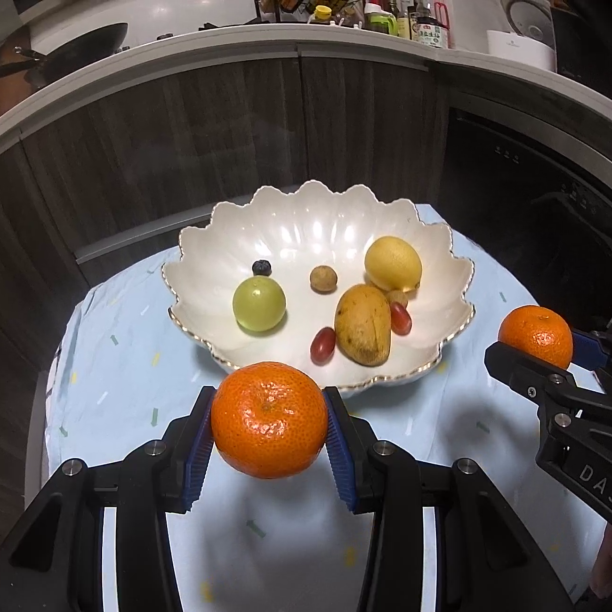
Operator: After rotating the image 180 degrees, is the lemon on the right or left of the blueberry?
A) left
B) right
Robot: A
Operator: Which side of the frame, left or right, would you cut away to lose the tangerine at <268, 420> while keeping the lemon?
A) left
B) right
Robot: A
Operator: Sweeping a sheet leftward across the whole view, which ends up covered first: the mango or the green round fruit at <259, 304>?
A) the green round fruit
B) the mango
Robot: B
Operator: To get the mango sliding toward the green round fruit at <259, 304>, which side of it do I hit, right or left, camera view?
A) right
B) left
Robot: A
